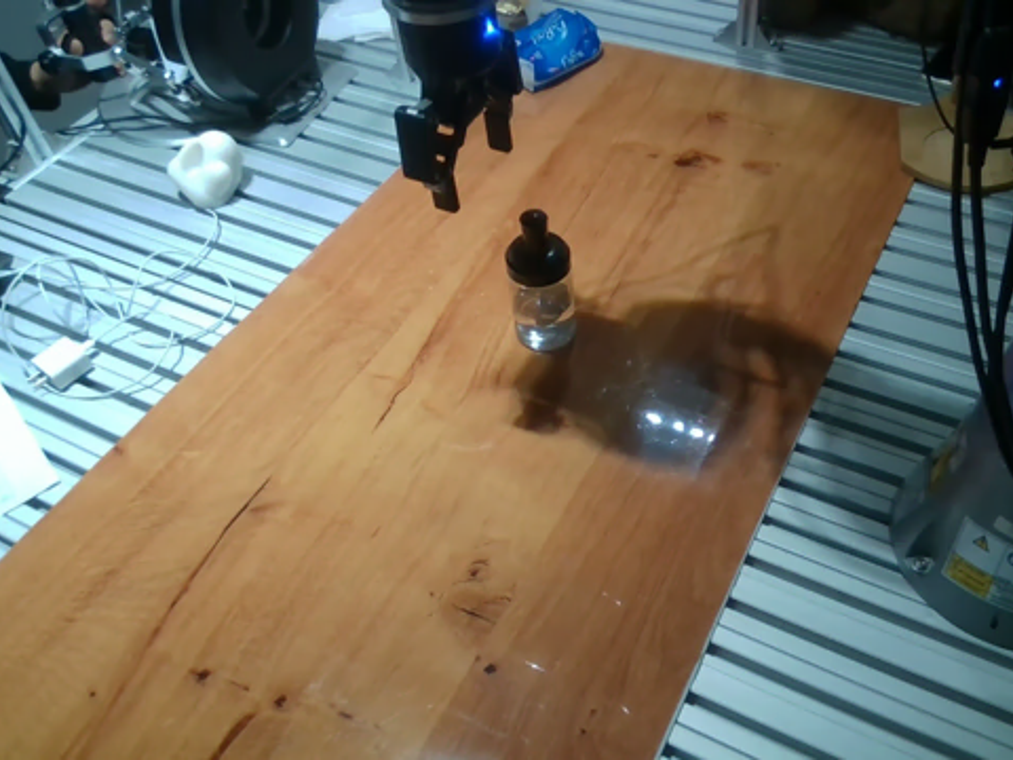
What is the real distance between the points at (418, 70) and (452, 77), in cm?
2.7
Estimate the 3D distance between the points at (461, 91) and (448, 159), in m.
0.05
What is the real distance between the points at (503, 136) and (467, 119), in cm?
8.6
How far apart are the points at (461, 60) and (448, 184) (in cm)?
10.6
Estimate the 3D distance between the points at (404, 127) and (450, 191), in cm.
7.3
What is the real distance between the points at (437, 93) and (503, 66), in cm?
10.0
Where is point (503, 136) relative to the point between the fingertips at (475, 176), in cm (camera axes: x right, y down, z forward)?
2.3, -3.8, 1.2
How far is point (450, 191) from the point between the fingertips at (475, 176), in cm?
5.5
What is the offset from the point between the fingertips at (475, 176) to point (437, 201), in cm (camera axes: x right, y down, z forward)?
-2.6, 2.9, -4.0
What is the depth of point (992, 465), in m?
0.69
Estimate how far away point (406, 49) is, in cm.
72.8
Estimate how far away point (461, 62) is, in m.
0.72
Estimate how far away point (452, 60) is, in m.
0.72
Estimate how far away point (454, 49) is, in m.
0.71
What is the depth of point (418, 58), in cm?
72.2
